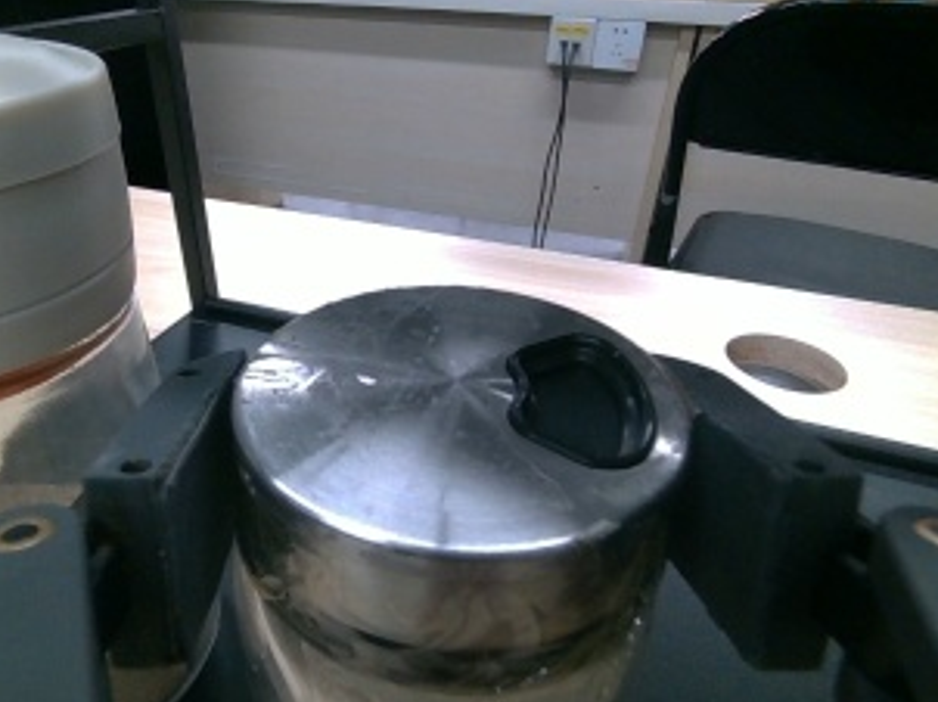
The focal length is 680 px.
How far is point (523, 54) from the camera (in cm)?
140.1
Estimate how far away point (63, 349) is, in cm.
10.1
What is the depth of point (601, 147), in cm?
143.3
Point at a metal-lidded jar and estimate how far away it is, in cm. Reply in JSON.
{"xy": [455, 436], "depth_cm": 7.3}
